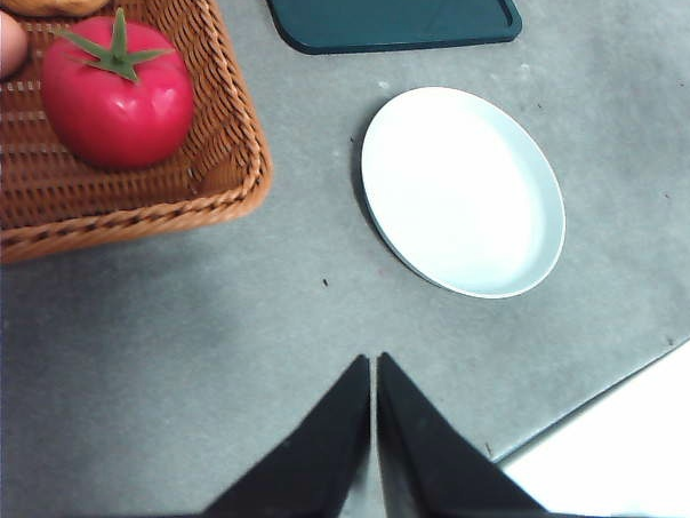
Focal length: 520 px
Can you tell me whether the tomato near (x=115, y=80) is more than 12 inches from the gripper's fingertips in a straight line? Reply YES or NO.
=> NO
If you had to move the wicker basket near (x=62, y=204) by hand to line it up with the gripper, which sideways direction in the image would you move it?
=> right
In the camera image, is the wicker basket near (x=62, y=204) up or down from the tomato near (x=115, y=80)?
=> down
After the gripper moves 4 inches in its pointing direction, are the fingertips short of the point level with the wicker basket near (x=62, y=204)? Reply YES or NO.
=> YES
